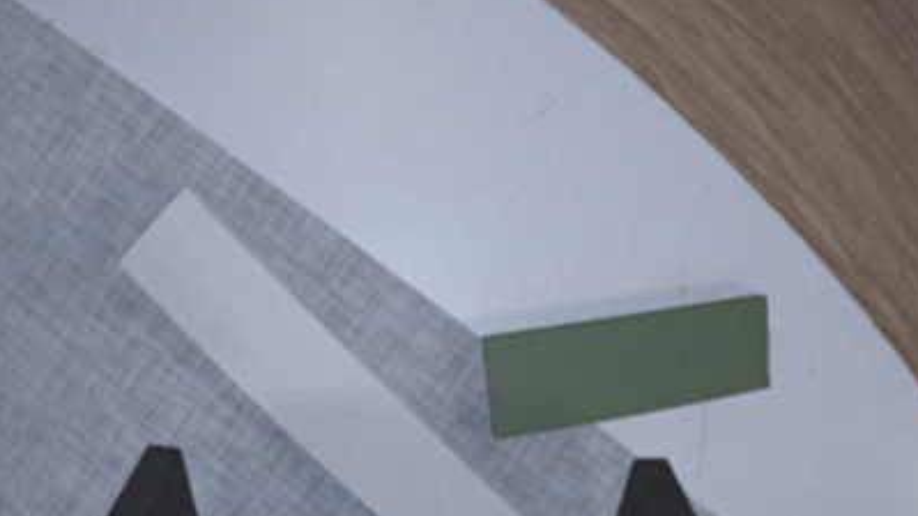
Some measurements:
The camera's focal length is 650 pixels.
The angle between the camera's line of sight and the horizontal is 83°.
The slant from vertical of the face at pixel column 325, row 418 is 90°.
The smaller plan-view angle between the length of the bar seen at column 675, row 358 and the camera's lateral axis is 7°.
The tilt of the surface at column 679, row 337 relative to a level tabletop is 0°.
